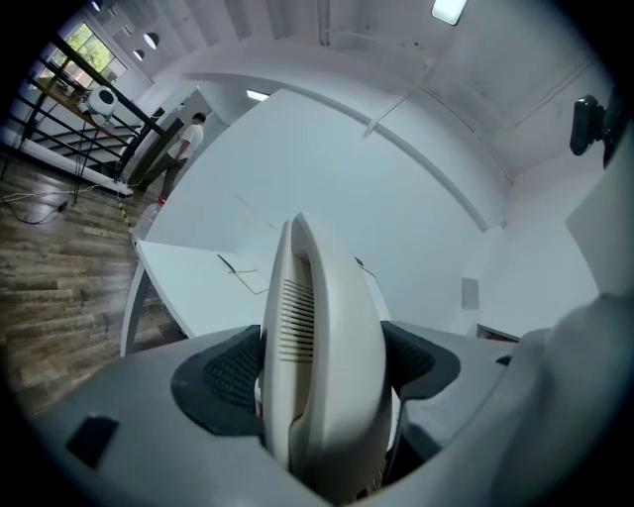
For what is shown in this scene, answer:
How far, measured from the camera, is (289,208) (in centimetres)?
92.0

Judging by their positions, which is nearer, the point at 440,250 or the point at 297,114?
the point at 440,250

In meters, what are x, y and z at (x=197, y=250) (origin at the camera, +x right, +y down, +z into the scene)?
(-0.546, -0.012, 0.573)

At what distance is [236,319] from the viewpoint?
42.8 cm

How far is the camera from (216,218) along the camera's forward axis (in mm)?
938

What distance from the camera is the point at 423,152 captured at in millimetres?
865

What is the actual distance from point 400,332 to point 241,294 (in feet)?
2.10

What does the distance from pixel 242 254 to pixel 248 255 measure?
0.04 m

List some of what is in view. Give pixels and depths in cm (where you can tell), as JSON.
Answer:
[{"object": "telephone", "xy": [322, 357]}, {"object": "table", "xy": [199, 282], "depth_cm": 42.4}]

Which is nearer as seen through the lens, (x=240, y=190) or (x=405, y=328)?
(x=405, y=328)

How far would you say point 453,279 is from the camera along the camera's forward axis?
842 mm

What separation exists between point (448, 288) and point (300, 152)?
1427mm

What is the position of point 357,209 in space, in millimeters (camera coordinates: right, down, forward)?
(247, -273, 904)

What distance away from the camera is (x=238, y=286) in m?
0.60

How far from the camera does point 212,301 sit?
40.6cm

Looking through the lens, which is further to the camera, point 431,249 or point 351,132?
point 351,132

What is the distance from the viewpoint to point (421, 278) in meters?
0.85

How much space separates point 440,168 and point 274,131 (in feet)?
4.35
